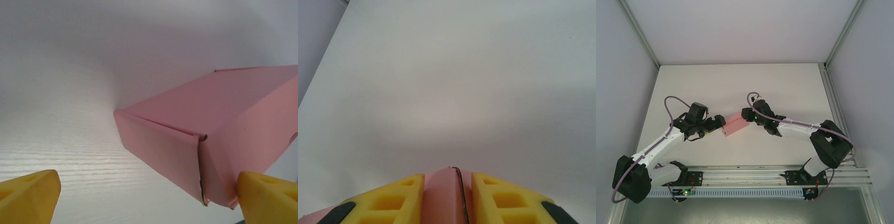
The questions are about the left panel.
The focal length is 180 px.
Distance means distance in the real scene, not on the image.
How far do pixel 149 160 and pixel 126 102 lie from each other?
62 millimetres

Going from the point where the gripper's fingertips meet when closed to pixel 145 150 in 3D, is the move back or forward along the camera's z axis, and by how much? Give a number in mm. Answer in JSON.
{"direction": "forward", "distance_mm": 45}

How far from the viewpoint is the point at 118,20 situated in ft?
0.509

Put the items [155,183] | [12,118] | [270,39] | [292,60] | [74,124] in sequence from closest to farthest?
1. [12,118]
2. [74,124]
3. [155,183]
4. [270,39]
5. [292,60]

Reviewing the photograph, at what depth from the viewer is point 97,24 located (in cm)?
14.6

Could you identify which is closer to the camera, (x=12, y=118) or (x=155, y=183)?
(x=12, y=118)

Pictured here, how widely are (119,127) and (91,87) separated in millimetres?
44

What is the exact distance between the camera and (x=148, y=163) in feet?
0.473

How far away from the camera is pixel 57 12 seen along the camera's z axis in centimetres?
12.9

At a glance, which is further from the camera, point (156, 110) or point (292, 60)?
point (292, 60)

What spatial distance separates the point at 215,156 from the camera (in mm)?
86

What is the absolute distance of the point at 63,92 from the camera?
142mm

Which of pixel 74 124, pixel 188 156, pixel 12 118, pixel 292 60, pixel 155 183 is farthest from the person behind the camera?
pixel 292 60

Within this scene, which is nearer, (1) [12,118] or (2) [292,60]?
(1) [12,118]

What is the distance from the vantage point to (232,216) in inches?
14.14

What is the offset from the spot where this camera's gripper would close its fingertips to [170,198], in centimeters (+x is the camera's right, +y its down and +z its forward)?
(2.9, 8.0, 14.8)

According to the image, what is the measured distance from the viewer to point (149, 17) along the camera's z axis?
172 millimetres

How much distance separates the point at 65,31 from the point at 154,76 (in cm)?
9.0

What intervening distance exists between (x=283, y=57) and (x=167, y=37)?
303 mm

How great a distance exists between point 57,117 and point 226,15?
0.236 m

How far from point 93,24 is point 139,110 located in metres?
0.077

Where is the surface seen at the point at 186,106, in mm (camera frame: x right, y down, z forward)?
(28, -4, 131)

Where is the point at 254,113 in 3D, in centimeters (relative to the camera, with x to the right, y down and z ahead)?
(6.3, 0.1, 10.6)

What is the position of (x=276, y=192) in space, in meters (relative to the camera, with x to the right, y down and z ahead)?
(0.049, 0.031, 0.069)

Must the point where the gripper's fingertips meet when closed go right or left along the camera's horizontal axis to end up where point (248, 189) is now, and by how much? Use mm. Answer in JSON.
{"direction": "right", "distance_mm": 45}

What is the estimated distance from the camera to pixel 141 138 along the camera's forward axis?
13.5 centimetres

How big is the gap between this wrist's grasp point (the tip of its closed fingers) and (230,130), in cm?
4.8
